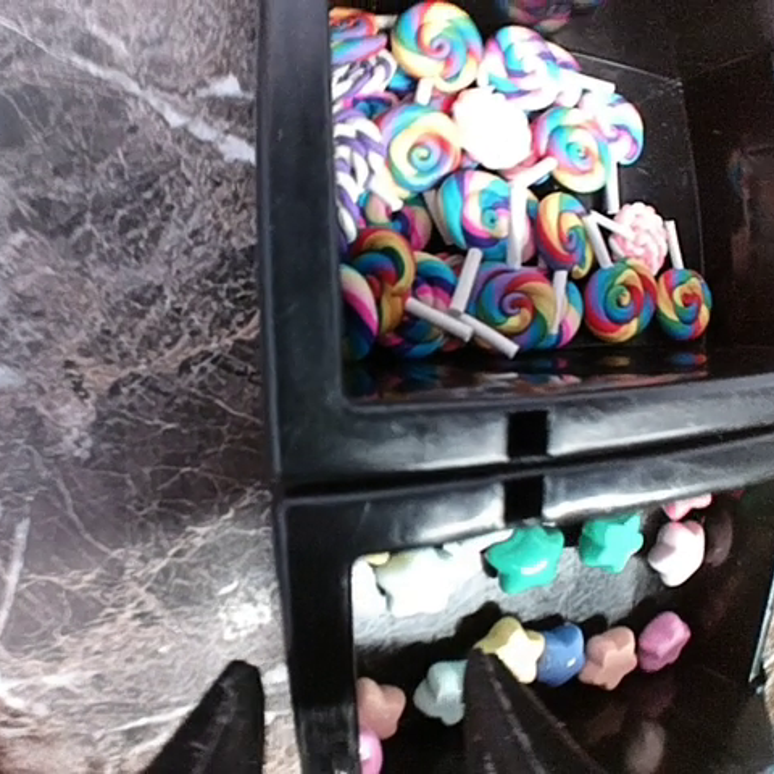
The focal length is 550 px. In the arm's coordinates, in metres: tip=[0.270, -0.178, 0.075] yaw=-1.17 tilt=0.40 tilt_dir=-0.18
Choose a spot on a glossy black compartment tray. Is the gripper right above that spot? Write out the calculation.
Glossy black compartment tray: pixel (715, 721)
Spot straight below the gripper: (313, 562)
Gap right in the picture ≈ 0.123 m
Gap up in the picture ≈ -0.063 m
Picture right, in the arm's axes = (cos(yaw), sin(yaw)) = (cos(-1.17), sin(-1.17)) = (0.390, -0.921)
Picture up, in the arm's axes = (-sin(yaw), cos(yaw)) = (0.921, 0.390)
Move = gap right * picture right + gap up * picture up = 0.123 * (0.390, -0.921) + (-0.063) * (0.921, 0.390) = (-0.010, -0.138) m
New position = tip + move = (0.270, -0.178) + (-0.010, -0.138) = (0.260, -0.316) m
Distance to move = sqrt((-0.010)^2 + (-0.138)^2) = 0.138 m
Lined up (within 0.02 m)? 0.138 >= 0.02, so no
